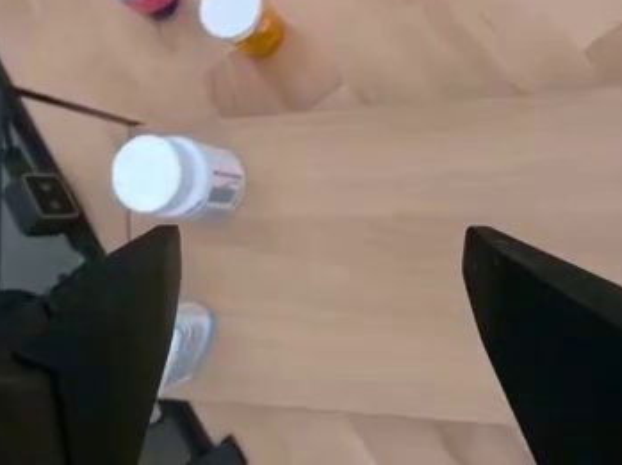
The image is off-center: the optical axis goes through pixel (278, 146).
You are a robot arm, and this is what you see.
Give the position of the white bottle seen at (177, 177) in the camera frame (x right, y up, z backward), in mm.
(-52, -15, -315)
